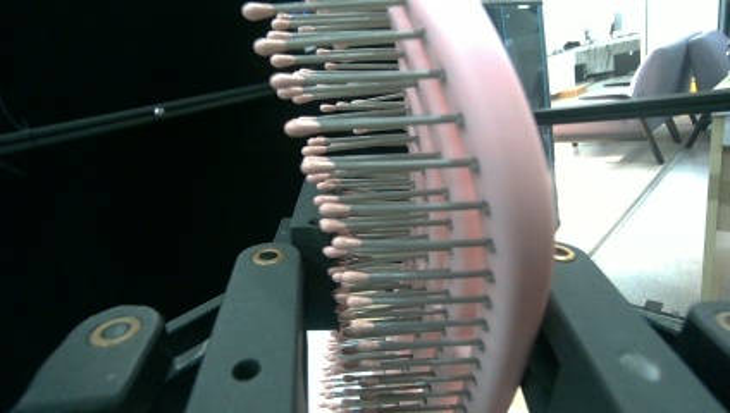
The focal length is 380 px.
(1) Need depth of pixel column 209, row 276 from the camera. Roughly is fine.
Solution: 116 cm
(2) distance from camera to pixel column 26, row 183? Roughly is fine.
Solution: 88 cm
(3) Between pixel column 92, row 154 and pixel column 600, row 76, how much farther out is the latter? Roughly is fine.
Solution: 374 cm
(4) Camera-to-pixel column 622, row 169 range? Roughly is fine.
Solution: 278 cm
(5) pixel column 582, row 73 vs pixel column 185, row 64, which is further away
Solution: Pixel column 582, row 73
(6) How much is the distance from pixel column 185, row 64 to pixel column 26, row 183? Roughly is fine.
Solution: 47 cm
